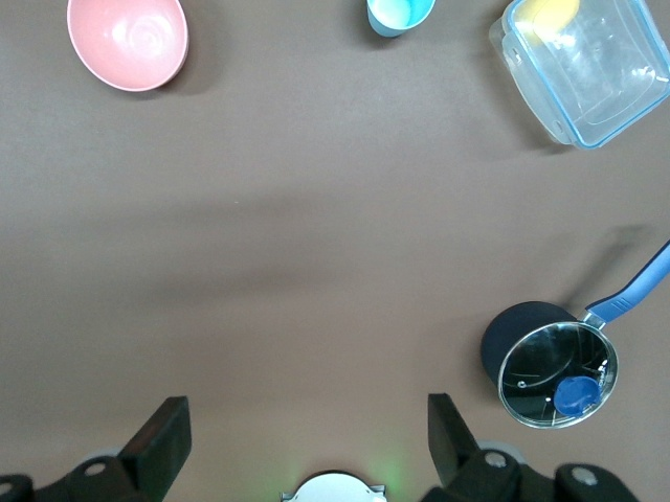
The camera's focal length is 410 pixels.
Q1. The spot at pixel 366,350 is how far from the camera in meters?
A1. Approximately 0.642 metres

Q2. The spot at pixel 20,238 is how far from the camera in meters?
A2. Approximately 0.583 metres

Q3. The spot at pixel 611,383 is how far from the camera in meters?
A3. Approximately 0.582 metres

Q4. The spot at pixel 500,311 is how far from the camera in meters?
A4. Approximately 0.629 metres

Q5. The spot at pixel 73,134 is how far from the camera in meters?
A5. Approximately 0.546 metres

